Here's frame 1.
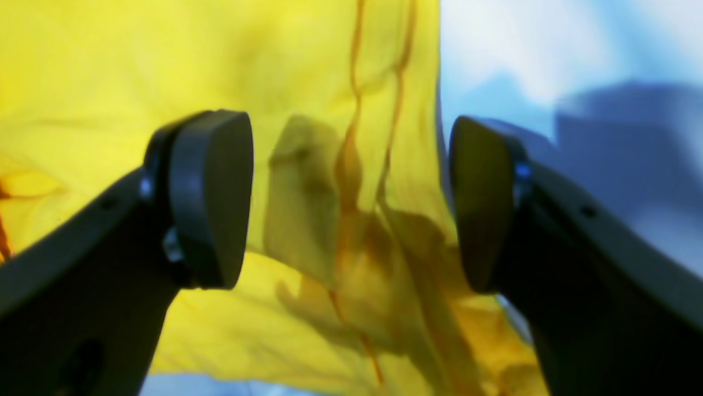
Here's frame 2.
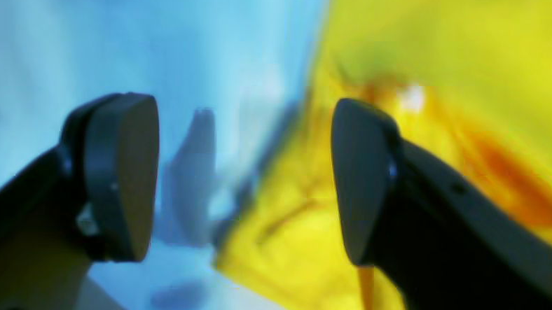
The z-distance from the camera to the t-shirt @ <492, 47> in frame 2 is 19.3 centimeters.
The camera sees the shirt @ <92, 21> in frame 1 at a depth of 15.7 centimeters.
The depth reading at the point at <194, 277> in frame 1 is 9.1 centimeters.
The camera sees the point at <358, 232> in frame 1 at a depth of 14.5 centimeters.
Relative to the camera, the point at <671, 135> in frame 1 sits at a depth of 10.0 centimeters.
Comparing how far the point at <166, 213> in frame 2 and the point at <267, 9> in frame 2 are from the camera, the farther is the point at <166, 213> in frame 2.
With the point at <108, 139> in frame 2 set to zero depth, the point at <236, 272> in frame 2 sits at 16.5 centimeters.
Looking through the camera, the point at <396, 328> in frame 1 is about 15.3 centimeters away.
